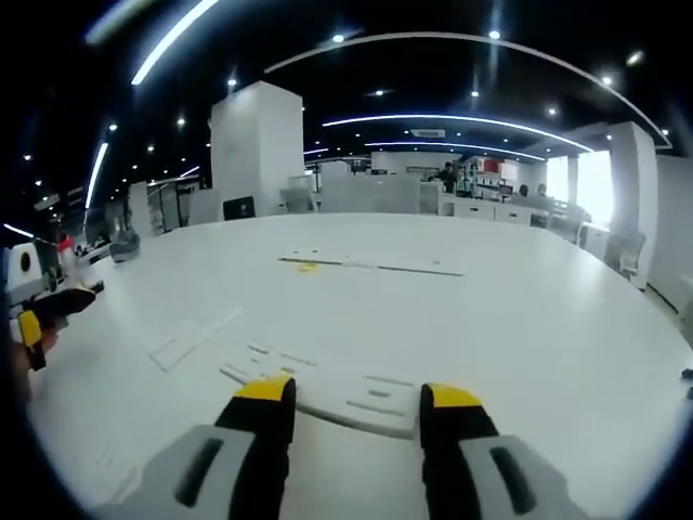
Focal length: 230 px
What depth does the camera see the spot at pixel column 480, row 352 at? -> 0.13 metres.
what is distance of the spot at pixel column 225, row 107 to the camera -> 1.99 metres.
how far away is the spot at pixel column 352, row 204 from the spot at pixel column 331, row 407 -> 1.01 metres.
Find the distance between the spot at pixel column 218, row 184 and the spot at pixel column 267, row 193. -> 0.76 metres.
which is nearer, the spot at pixel column 331, row 407 or the spot at pixel column 218, row 184 -> The spot at pixel column 331, row 407.
